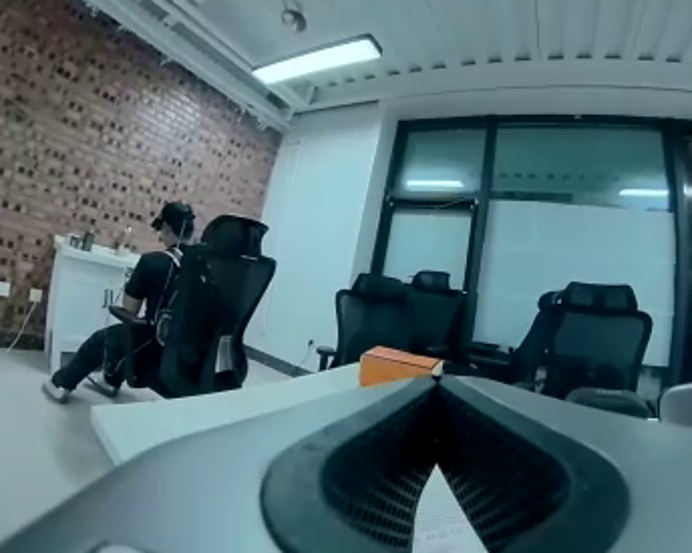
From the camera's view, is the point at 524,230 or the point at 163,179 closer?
the point at 524,230

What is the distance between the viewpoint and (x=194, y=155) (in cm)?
255.4

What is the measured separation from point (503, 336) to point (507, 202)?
42.83 inches

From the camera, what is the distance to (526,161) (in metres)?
2.056

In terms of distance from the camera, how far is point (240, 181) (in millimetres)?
2972

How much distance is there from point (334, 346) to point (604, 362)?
6.383ft

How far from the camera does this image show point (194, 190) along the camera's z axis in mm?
2634

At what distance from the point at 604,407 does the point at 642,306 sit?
1948 mm

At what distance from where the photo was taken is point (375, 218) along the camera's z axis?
2633mm

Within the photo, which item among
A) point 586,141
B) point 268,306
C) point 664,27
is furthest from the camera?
point 268,306

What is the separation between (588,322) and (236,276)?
157.8cm

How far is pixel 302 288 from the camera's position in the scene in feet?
9.116

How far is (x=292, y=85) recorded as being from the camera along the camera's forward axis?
2702 mm

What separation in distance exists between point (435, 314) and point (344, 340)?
779mm

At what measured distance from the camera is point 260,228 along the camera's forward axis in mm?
1346

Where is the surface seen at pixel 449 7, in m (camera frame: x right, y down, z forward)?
(0.589, -1.803, 1.459)

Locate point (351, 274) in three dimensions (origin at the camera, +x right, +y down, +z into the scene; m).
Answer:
(0.038, -0.015, 2.494)

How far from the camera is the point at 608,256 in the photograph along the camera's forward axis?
1.656 metres

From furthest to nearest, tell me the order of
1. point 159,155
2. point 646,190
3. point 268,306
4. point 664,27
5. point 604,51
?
1. point 268,306
2. point 159,155
3. point 646,190
4. point 604,51
5. point 664,27

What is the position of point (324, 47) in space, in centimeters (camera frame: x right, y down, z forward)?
(-22.5, -153.0, 174.3)

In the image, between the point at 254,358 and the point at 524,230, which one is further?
the point at 254,358

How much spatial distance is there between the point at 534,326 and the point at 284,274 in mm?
2178

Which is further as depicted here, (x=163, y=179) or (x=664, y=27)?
(x=163, y=179)
